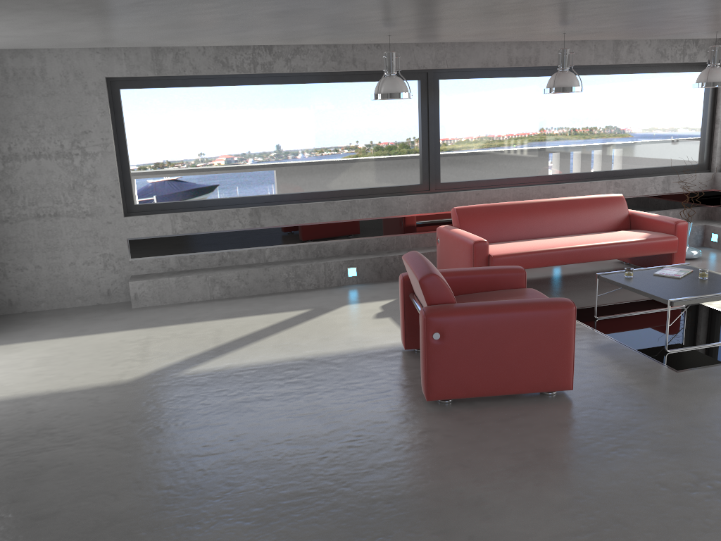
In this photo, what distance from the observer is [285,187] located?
24.5 ft

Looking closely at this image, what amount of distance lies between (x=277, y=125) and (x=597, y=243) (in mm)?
3816

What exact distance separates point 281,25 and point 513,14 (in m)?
1.79

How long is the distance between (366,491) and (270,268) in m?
4.19

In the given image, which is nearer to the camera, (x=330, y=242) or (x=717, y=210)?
(x=330, y=242)

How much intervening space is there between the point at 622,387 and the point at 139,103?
561 cm

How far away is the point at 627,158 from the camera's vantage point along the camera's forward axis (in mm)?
8574

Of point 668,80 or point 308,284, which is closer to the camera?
point 308,284

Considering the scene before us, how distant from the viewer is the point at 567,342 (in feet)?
13.7

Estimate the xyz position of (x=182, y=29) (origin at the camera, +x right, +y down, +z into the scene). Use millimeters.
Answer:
(-1373, -1855, 4802)

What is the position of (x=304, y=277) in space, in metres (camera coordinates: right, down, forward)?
(-0.65, 0.09, 7.29)

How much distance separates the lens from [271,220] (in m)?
7.37

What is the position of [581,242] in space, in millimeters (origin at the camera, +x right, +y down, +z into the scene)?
(2364, -298, 6686)

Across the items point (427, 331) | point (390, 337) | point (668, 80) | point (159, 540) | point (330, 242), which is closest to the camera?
point (159, 540)

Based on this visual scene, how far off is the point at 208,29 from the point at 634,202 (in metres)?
6.27

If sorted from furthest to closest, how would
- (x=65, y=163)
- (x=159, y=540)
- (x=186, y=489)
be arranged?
(x=65, y=163) > (x=186, y=489) > (x=159, y=540)

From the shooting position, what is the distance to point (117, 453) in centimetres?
379

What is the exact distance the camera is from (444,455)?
361cm

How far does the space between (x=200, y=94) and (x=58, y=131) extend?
5.03 feet

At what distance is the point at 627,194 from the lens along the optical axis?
336 inches

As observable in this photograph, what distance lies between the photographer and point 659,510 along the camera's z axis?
303 cm

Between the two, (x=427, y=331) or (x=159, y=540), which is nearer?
(x=159, y=540)

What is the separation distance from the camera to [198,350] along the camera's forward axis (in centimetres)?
548
